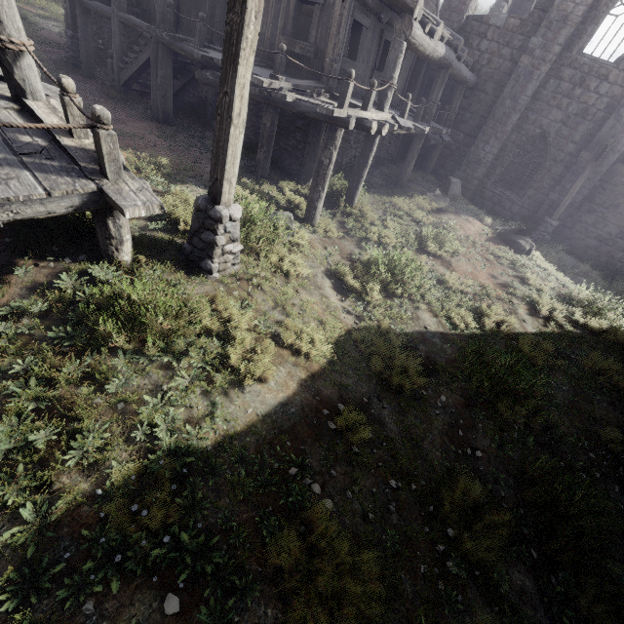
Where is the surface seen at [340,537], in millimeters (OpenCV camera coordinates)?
(279, 2189, 3025)

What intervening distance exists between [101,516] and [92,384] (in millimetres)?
1352

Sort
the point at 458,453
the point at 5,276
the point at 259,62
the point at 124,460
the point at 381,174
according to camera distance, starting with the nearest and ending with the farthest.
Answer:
1. the point at 124,460
2. the point at 5,276
3. the point at 458,453
4. the point at 259,62
5. the point at 381,174

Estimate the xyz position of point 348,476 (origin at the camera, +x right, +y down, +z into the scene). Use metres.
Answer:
(0.44, 1.99, 3.77)

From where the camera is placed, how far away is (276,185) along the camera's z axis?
33.3 ft

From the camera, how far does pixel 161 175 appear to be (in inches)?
289

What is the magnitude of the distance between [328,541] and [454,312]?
6126 mm

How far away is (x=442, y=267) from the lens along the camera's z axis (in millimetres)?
9500

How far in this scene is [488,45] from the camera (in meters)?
15.3

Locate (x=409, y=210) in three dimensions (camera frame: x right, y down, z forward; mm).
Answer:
(3864, -4018, 12305)

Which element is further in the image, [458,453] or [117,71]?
[117,71]

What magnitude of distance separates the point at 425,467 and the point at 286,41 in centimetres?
1225

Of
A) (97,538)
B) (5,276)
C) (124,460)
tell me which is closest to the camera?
(97,538)

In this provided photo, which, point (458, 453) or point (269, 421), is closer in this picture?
point (269, 421)

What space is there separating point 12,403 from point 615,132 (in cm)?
2173

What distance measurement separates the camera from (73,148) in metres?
4.22

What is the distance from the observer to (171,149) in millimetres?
9125

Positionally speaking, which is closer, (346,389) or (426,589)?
(426,589)

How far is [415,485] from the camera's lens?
13.5 feet

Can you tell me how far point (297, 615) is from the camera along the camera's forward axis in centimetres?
249

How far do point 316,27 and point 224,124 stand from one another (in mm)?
7892

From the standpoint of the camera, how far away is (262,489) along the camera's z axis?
317 cm

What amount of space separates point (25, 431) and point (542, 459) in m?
6.67
